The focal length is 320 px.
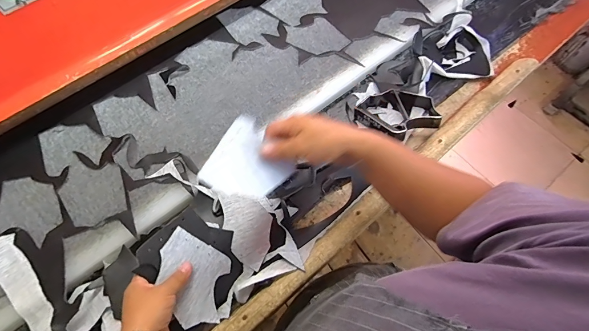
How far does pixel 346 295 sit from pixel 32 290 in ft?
1.57

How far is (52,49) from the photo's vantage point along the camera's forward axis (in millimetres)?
515

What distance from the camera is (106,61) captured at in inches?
22.71

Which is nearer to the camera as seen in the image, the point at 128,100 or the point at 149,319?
the point at 149,319

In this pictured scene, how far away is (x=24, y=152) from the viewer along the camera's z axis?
0.57 metres

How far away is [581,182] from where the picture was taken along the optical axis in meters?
1.56

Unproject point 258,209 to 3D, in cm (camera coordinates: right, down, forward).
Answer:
(-5.9, 7.2, 52.1)

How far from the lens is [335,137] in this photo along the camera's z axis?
0.40 metres

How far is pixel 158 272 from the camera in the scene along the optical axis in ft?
1.44

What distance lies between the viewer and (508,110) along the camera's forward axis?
1.75 m

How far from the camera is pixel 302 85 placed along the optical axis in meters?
0.63

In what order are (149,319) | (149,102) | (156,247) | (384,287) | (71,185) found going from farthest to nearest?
(149,102), (71,185), (156,247), (149,319), (384,287)

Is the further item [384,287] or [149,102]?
[149,102]

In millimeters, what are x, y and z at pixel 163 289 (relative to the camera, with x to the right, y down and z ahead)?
(-167, 158, 405)

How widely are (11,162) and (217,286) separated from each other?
44.5 centimetres

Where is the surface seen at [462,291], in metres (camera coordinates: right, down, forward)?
(0.119, 0.089, 0.225)

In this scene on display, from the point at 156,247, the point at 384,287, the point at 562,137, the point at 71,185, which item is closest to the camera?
the point at 384,287

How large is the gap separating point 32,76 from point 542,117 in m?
2.12

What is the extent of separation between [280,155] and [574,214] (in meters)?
0.29

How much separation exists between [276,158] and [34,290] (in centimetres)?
41.8

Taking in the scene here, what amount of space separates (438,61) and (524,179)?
4.230 feet

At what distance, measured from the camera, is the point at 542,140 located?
65.51 inches

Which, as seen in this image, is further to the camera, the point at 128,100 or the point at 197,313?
the point at 128,100
